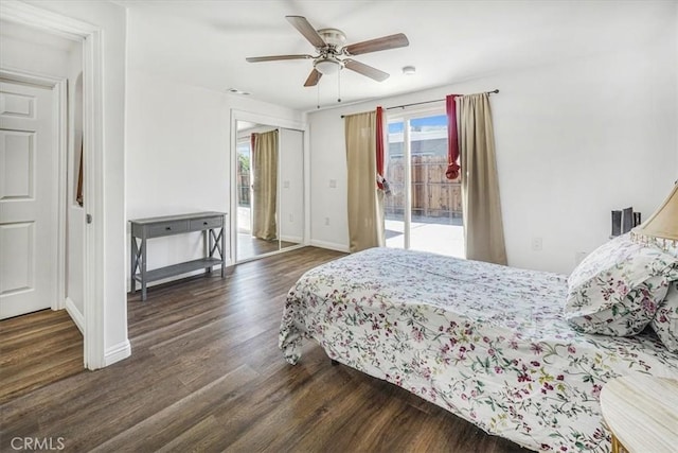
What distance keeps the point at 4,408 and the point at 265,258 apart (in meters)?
3.34

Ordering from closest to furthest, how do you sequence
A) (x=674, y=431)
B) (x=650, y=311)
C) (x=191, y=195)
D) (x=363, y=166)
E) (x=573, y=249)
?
(x=674, y=431) < (x=650, y=311) < (x=573, y=249) < (x=191, y=195) < (x=363, y=166)

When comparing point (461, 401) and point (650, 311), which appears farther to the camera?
point (461, 401)

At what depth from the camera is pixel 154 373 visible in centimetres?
198

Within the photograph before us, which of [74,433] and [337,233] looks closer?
[74,433]

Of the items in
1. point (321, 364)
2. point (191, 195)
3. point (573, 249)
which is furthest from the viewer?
point (191, 195)

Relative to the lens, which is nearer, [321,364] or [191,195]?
[321,364]

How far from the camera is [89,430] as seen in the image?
1.53m

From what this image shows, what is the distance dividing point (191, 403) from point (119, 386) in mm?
505

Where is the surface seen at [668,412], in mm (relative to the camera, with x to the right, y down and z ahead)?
(848, 476, 804)

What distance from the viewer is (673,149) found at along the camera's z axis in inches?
109

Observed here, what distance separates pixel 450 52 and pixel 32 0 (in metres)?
3.02

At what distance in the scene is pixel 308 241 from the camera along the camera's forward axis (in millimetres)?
5730

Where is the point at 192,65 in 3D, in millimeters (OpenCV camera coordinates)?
(-1505, -1652, 3211)

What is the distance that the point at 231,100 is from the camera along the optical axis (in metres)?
4.29

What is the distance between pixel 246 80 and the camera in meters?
3.68

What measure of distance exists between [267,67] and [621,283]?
132 inches

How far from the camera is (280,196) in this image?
513cm

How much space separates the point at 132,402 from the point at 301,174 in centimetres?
431

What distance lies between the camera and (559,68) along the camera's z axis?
322 centimetres

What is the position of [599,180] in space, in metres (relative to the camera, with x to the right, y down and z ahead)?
(2.60, -0.45, 3.12)

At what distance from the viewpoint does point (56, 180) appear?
2834 mm

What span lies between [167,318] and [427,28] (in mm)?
3261
